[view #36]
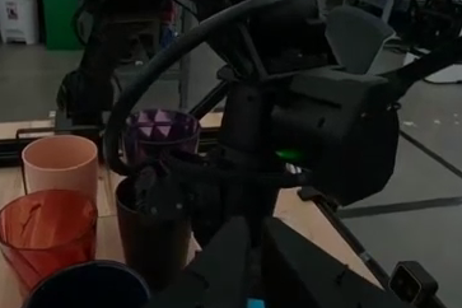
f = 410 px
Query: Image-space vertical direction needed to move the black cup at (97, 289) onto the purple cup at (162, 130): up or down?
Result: up
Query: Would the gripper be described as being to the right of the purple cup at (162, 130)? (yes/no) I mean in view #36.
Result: yes
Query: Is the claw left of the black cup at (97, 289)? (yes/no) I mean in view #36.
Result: no
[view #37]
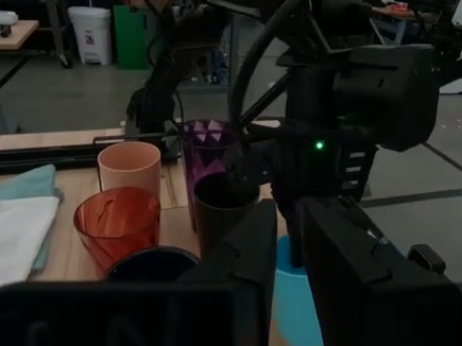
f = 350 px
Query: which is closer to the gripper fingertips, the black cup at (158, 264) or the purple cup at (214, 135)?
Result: the black cup
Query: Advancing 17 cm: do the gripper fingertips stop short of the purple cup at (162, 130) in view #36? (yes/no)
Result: yes
